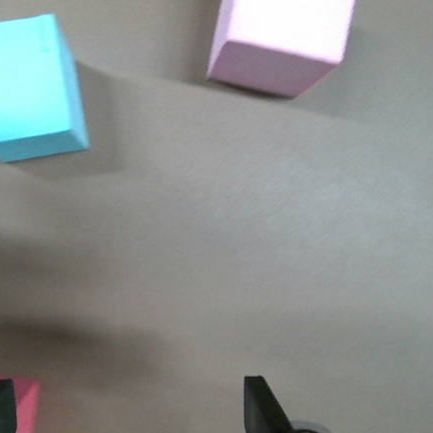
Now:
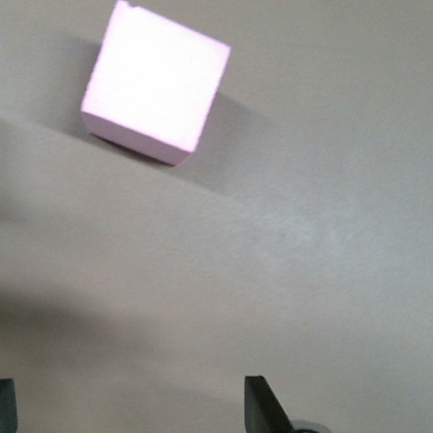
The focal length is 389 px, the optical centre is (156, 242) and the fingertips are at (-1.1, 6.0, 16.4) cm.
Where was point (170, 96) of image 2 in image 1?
[311, 10]
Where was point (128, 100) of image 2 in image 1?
[271, 22]
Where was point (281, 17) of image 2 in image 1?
out of view
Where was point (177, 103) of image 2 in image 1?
[319, 16]
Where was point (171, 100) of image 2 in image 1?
[313, 14]
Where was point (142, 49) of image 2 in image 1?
out of view
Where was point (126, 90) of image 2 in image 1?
[267, 12]
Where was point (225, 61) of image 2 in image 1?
out of view
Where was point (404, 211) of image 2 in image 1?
out of view
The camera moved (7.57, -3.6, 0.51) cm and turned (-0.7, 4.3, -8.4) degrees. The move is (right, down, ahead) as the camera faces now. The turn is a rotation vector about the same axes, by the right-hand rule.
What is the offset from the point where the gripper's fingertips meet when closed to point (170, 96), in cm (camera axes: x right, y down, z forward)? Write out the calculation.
Match in image 1: (311, 10)
Lens distortion: small
Without the rotation = (311, 10) rotated by (0.7, -4.3, 8.4) degrees = (311, 33)
Parallax in x = 311 − 170 = 141 px
Pixels from centre = 311 − 156 = 155 px
Depth = (focal length × move right − pixels from centre × move ahead) / parallax = (389 × 7.57 − 155 × 0.51) / 141 = (2944.73 − 79.05) / 141 = 2865.68 / 141 = 20.3 cm
Right of the camera = (x − centre x) × depth / focal length = (170 − 156) × 20.3 / 389 = 0.7 cm
Down from the camera = (y − centre y) × depth / focal length = (96 − 242) × 20.3 / 389 = -7.6 cm
From the fingertips = (right, down, depth) − fingertips = (0.7, -7.6, 20.3) − (-1.1, 6.0, 16.4) = (1.8, -13.6, 3.9) cm
Is that point where the fingertips would close? no
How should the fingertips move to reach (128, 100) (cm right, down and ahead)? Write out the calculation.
Match in image 1: (271, 22)
Lens distortion: small
Without the rotation = (271, 22) rotated by (0.7, -4.3, 8.4) degrees = (271, 37)
Parallax in x = 271 − 128 = 143 px
Pixels from centre = 271 − 156 = 115 px
Depth = (focal length × move right − pixels from centre × move ahead) / parallax = (389 × 7.57 − 115 × 0.51) / 143 = (2944.73 − 58.65) / 143 = 2886.08 / 143 = 20.2 cm
Right of the camera = (x − centre x) × depth / focal length = (128 − 156) × 20.2 / 389 = -1.5 cm
Down from the camera = (y − centre y) × depth / focal length = (100 − 242) × 20.2 / 389 = -7.4 cm
From the fingertips = (right, down, depth) − fingertips = (-1.5, -7.4, 20.2) − (-1.1, 6.0, 16.4) = (-0.4, -13.4, 3.8) cm
Is that point where the fingertips would close? no
